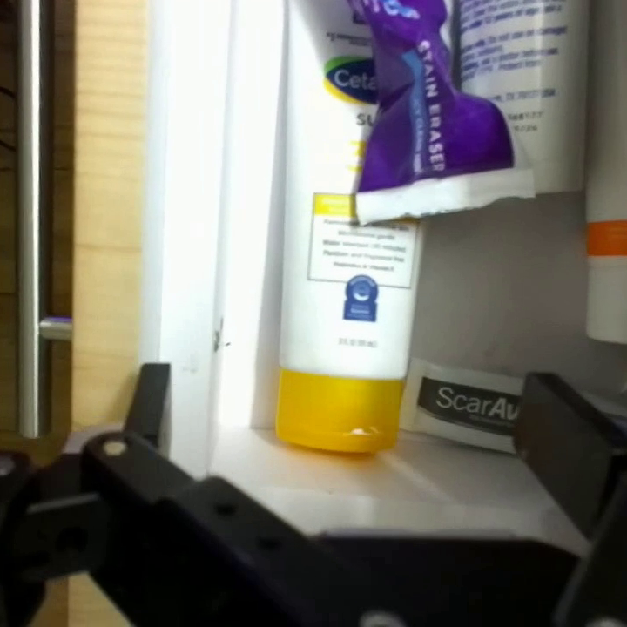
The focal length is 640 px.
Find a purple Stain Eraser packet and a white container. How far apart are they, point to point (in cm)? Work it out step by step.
Purple Stain Eraser packet: at (446, 164), depth ≈ 18.3 cm
White container: at (523, 37), depth ≈ 17.7 cm
Offset across the image ≈ 3.9 cm
Depth offset = 18.3 − 17.7 = 0.6 cm
Total distance = √(offset across the image² + depth offset²) = √(3.9² + 0.6²) = 3.9 cm
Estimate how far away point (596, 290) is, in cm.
19.9
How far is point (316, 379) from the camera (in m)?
0.214
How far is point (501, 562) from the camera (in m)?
0.091
